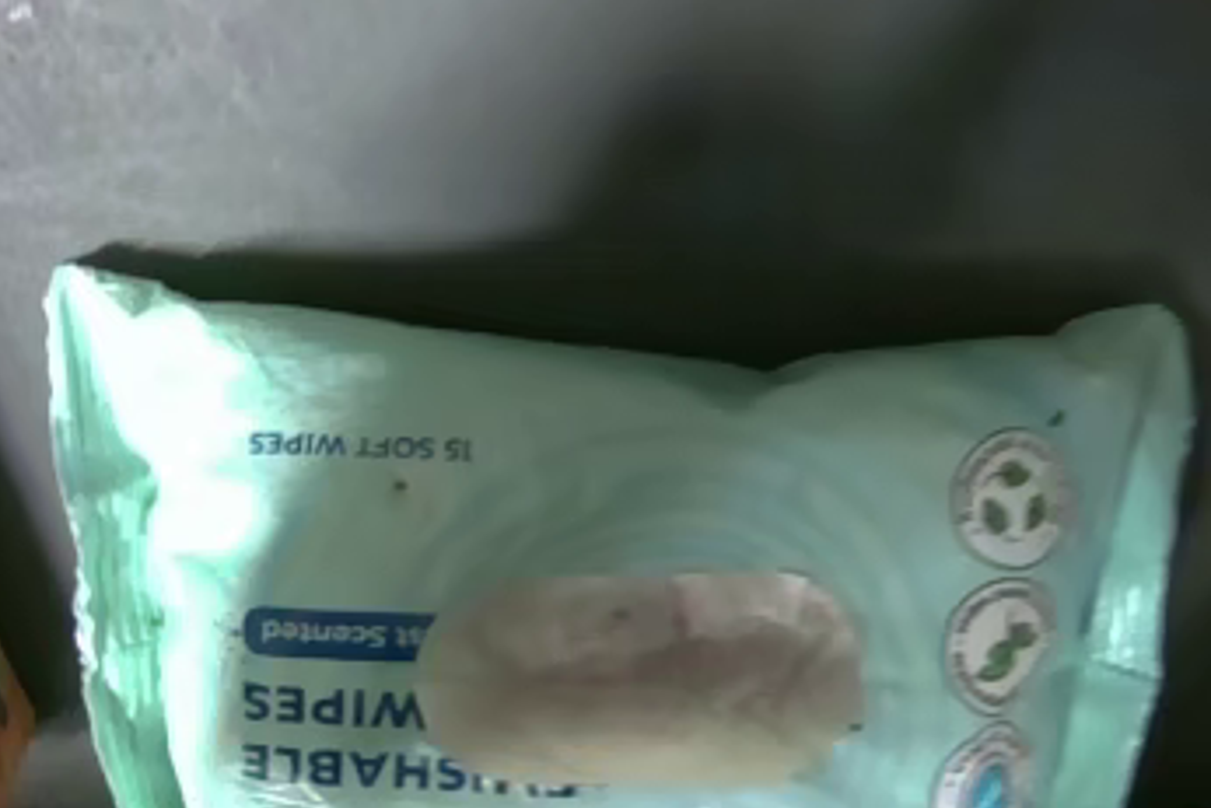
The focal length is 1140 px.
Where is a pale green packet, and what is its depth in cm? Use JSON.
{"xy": [334, 466], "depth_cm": 11.0}
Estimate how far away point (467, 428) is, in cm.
11.1
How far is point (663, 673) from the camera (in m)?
0.112
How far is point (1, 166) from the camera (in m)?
0.115
